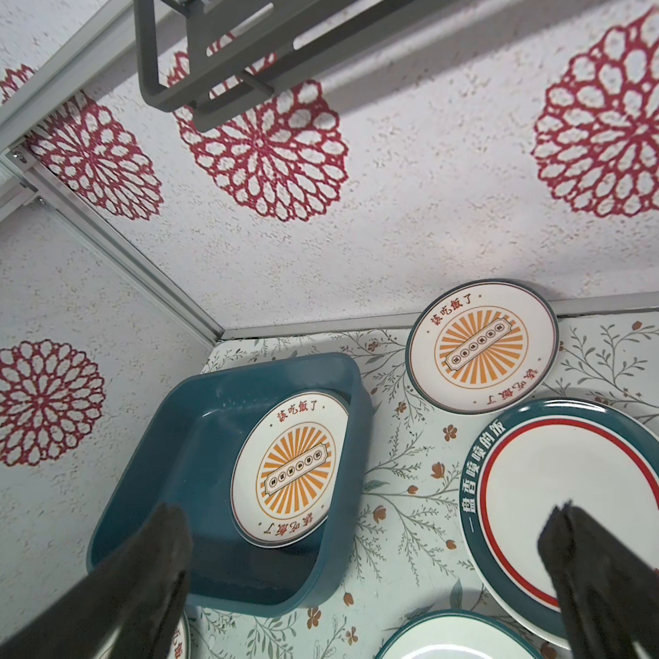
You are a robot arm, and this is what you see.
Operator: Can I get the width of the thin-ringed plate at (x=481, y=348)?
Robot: 17.5cm
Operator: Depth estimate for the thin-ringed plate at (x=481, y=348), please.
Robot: 44.9cm
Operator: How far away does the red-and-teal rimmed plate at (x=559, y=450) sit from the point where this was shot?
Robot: 34.6cm
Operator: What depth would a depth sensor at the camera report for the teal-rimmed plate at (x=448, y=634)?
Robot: 30.1cm
